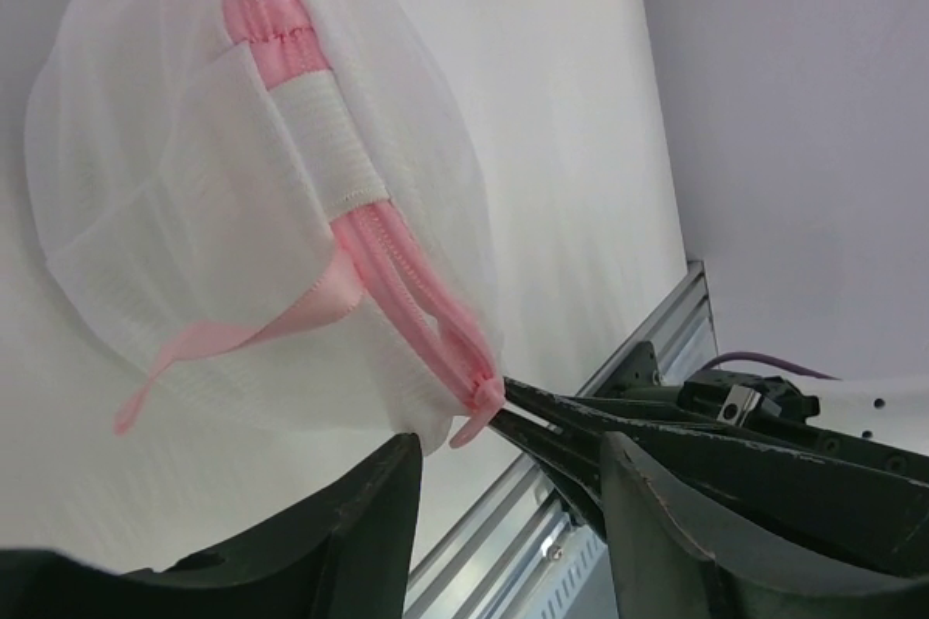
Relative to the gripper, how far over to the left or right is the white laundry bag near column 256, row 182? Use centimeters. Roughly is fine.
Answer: Just about 5cm left.
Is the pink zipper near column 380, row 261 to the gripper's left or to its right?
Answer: left
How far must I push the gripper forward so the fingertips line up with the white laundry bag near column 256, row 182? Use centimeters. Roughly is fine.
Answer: Around 2cm forward.
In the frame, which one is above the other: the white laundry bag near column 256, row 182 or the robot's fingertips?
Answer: The white laundry bag near column 256, row 182 appears above the robot's fingertips in the frame.
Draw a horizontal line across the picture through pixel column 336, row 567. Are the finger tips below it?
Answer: No.
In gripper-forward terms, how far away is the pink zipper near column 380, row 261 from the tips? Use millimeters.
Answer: Approximately 14mm.
